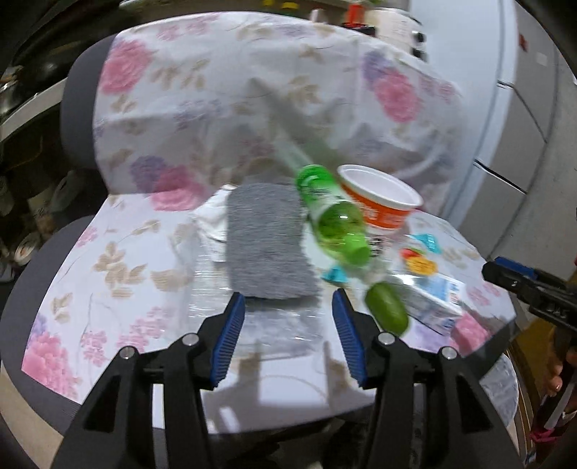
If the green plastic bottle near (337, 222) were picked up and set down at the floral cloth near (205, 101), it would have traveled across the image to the left.
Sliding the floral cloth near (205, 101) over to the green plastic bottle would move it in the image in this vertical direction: down.
